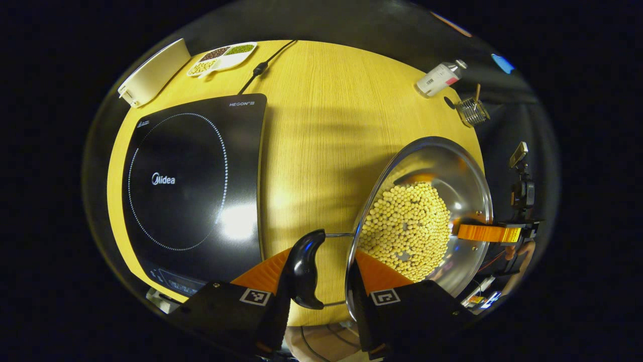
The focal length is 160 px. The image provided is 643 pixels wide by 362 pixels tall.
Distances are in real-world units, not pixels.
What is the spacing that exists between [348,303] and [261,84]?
1.170 ft

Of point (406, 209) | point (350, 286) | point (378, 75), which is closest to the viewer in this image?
point (350, 286)

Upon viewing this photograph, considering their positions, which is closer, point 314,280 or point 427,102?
point 314,280

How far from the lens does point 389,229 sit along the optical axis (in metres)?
0.179

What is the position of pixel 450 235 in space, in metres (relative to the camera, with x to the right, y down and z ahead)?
(0.215, 0.095, 0.193)

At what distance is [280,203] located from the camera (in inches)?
8.04

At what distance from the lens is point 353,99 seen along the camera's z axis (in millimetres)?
254

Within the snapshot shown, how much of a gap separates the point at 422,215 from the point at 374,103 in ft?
0.794

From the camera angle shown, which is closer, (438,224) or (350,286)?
(350,286)

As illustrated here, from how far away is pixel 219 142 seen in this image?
0.525 feet

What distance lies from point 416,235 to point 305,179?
17.7 cm

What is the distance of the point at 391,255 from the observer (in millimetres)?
170

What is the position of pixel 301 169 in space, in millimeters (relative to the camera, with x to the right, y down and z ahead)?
(-28, -23, 217)

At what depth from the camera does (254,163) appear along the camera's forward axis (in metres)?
0.166

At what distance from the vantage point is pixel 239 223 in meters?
0.155

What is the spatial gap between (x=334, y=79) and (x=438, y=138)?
9.23 inches

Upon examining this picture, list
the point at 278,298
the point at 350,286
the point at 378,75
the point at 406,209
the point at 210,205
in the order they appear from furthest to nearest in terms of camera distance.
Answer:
the point at 378,75, the point at 406,209, the point at 210,205, the point at 350,286, the point at 278,298

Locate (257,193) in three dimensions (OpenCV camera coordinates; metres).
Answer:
(-0.071, 0.011, 0.166)

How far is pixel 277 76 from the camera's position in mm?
228

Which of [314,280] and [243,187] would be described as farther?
[243,187]

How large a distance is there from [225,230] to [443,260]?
31.9 centimetres

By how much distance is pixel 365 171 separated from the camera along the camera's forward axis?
0.235m

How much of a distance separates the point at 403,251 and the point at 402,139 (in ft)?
0.716
